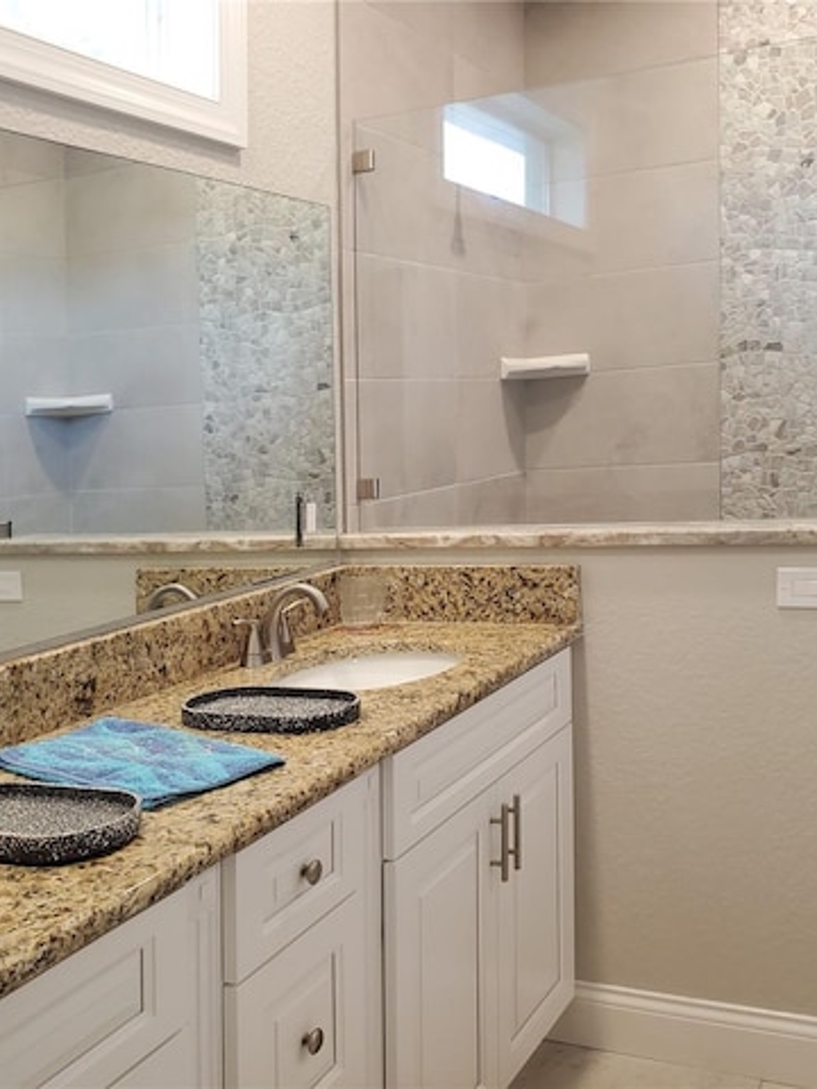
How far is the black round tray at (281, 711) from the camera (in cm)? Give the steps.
Edge pixels: (181, 709), (360, 709)
Physical size: about 27.3 cm
Size in pixels = 360 - 181 = 179 px
Focal length: about 1120 px
Depth = focal length * physical size / size in pixels = 1120 * 27.3 / 179 = 170.8 cm
